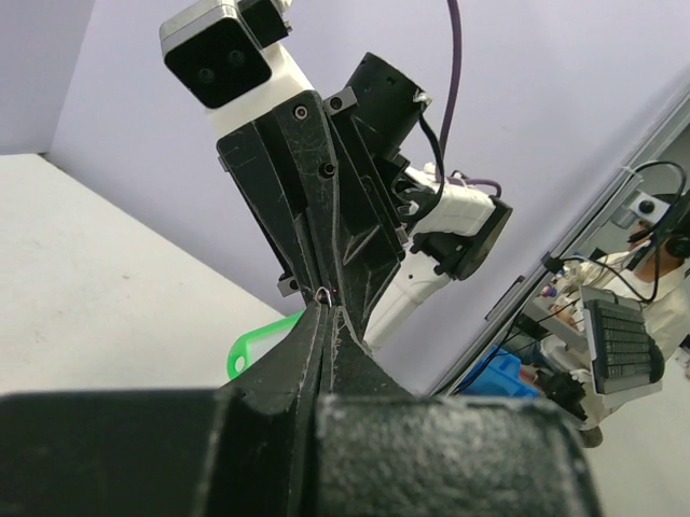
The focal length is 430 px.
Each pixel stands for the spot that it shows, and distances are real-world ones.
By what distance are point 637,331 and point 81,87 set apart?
124.0cm

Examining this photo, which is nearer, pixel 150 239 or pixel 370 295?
pixel 370 295

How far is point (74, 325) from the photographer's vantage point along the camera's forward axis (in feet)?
1.956

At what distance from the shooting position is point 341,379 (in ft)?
0.269

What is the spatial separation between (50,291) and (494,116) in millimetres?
783

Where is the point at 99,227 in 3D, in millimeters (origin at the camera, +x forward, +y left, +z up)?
(811, 469, 69)

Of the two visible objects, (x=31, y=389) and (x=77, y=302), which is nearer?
(x=31, y=389)

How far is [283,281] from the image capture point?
24.5 centimetres

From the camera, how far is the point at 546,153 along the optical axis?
0.761 m

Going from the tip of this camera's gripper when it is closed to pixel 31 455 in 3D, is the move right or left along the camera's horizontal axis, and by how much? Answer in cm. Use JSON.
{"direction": "left", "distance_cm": 1.8}

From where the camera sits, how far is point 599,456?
2.634 meters

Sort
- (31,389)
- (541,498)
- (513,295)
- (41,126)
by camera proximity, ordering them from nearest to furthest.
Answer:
1. (541,498)
2. (31,389)
3. (513,295)
4. (41,126)

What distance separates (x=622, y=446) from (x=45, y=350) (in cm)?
304.3

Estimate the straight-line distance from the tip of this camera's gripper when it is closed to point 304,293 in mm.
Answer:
27

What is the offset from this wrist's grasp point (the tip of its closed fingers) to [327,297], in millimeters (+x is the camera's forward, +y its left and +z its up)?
(19, 1, 3)

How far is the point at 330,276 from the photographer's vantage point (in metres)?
0.171

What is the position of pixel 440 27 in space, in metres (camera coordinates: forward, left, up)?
(0.735, -0.171, 0.413)

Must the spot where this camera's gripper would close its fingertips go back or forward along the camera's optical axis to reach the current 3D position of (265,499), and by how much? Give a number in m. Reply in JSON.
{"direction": "back", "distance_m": 0.097}

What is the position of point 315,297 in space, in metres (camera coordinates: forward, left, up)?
(0.169, 0.011, -0.014)

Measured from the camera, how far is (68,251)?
0.712 metres

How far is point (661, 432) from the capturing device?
7.771 feet

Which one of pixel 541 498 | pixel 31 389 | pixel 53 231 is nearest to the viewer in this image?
pixel 541 498

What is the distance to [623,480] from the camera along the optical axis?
2.431m

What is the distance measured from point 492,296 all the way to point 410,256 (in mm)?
350

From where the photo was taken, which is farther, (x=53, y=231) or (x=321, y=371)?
(x=53, y=231)

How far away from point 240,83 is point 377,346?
0.468 metres

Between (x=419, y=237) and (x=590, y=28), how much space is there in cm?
48.5
